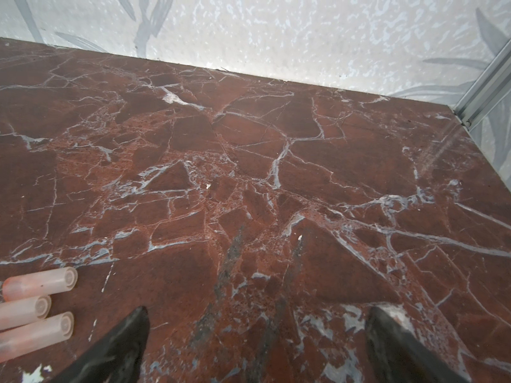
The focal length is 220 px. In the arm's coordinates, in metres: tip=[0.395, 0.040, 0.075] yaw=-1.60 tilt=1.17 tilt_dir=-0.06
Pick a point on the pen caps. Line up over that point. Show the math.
Pen caps: at (9, 315)
Where the gripper would land: (245, 342)
Offset right in the picture ≈ -0.150 m
Offset up in the picture ≈ 0.012 m
Picture right, in the arm's axes = (cos(yaw), sin(yaw)) = (cos(-1.60), sin(-1.60)) = (-0.029, -1.000)
Picture up, in the arm's axes = (-sin(yaw), cos(yaw)) = (1.000, -0.029)
Move = offset right * picture right + offset up * picture up = -0.150 * (-0.029, -1.000) + 0.012 * (1.000, -0.029) = (0.016, 0.150) m
Target = tip + move = (0.395, 0.040) + (0.016, 0.150) = (0.411, 0.190) m
Length of the move = sqrt(0.016^2 + 0.150^2) = 0.151 m
Lined up already (within 0.02 m)? 0.151 >= 0.02, so no
